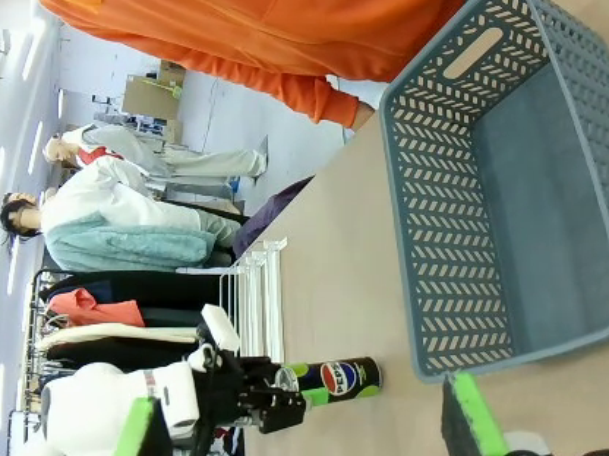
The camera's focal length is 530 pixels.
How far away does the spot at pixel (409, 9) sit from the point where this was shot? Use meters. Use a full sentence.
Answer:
The spot at pixel (409, 9) is at a depth of 0.643 m.
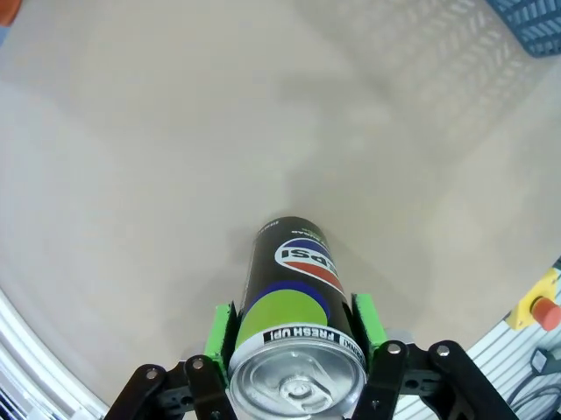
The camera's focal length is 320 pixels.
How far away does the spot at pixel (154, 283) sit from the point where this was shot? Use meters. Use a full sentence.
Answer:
The spot at pixel (154, 283) is at a depth of 0.262 m.
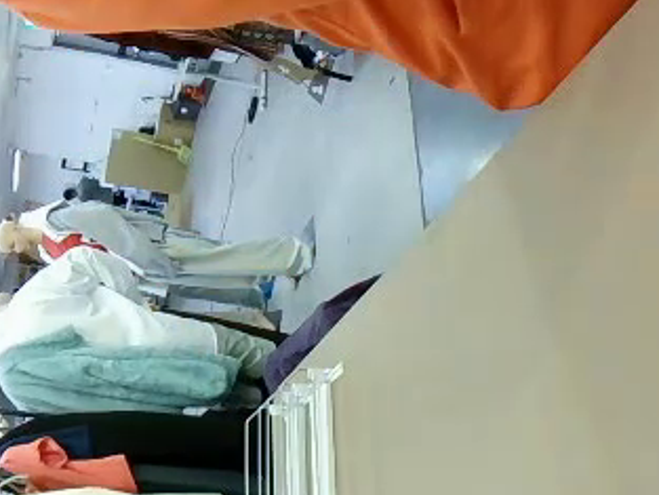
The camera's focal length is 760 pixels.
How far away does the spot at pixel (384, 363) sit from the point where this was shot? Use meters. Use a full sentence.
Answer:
The spot at pixel (384, 363) is at a depth of 0.999 m.
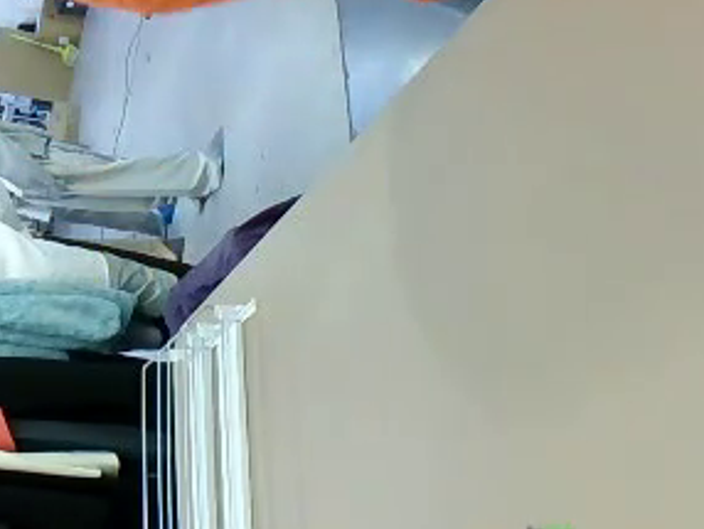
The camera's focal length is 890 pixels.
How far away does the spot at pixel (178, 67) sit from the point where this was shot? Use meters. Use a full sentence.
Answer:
The spot at pixel (178, 67) is at a depth of 3.949 m.
